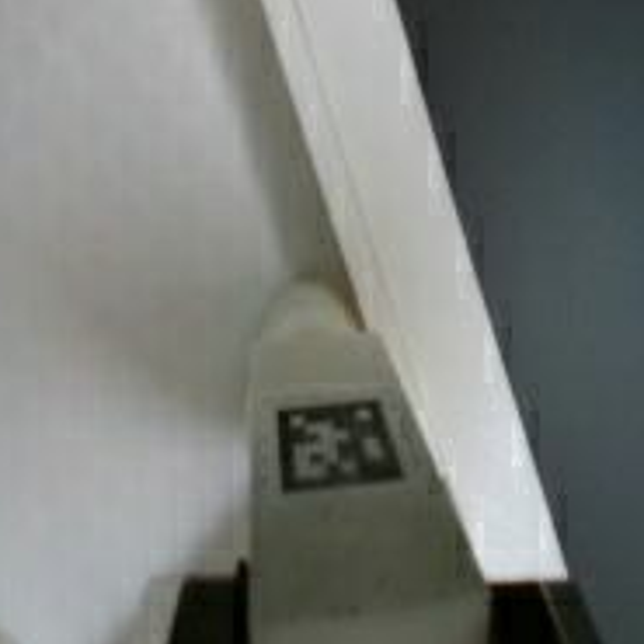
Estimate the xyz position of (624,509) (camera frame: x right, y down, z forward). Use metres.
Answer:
(0.097, 0.034, 0.176)

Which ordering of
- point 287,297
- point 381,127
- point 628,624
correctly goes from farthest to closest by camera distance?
point 628,624
point 287,297
point 381,127

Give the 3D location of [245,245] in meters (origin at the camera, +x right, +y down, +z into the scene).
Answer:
(-0.022, -0.012, 0.157)

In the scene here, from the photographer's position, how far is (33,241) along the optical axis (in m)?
0.15

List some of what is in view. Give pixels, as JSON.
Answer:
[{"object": "leg", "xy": [346, 461]}]

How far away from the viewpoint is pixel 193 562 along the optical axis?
0.17m

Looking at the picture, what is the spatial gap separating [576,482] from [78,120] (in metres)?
0.16

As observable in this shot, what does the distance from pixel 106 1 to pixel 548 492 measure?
154 mm

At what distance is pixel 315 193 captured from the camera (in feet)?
0.51

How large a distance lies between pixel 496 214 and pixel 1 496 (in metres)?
0.15

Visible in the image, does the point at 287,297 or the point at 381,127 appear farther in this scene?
the point at 287,297

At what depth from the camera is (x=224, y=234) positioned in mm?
157

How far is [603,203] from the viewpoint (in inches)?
6.52

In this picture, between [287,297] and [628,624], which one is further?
[628,624]

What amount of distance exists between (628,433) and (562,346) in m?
0.03

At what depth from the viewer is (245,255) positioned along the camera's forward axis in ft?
0.52

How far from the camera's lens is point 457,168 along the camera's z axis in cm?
16.2

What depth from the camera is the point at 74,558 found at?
0.16 meters
